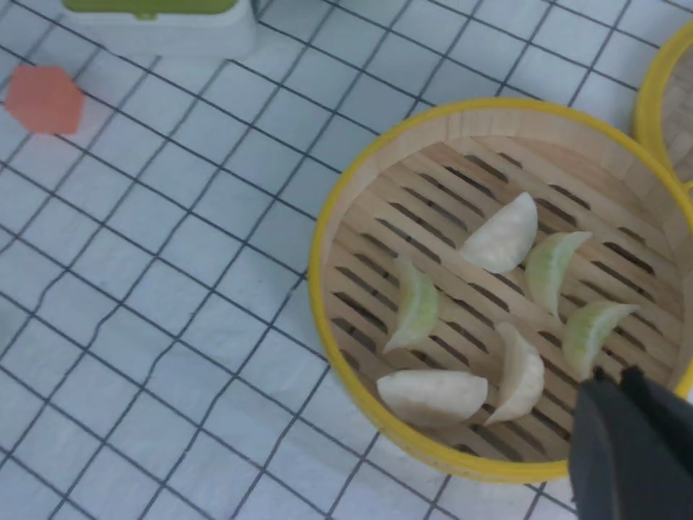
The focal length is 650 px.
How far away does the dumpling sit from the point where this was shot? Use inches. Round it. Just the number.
16
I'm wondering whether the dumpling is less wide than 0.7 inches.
no
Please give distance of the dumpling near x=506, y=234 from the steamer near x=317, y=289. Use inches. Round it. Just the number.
5
